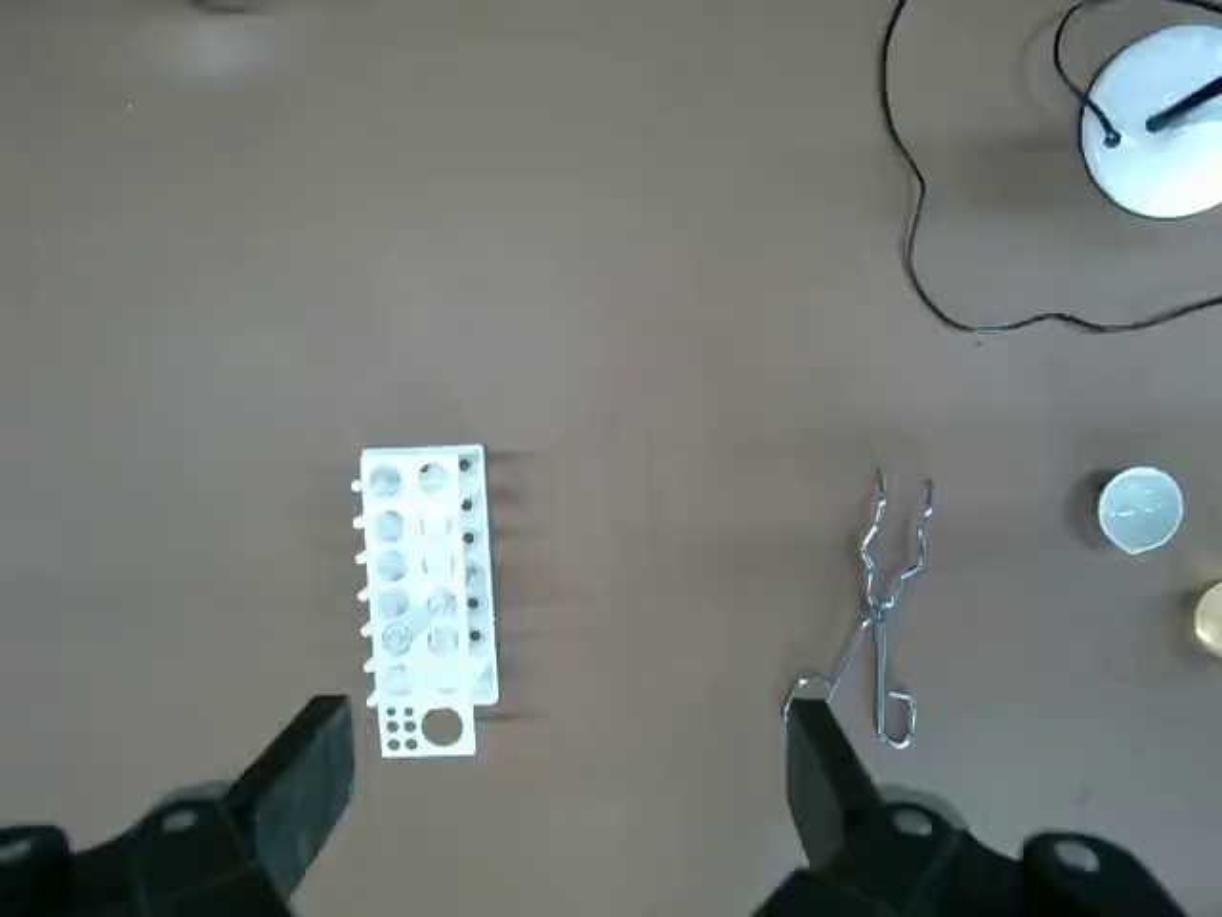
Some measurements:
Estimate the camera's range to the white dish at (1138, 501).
582 mm
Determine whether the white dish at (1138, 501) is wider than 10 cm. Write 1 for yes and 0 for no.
0
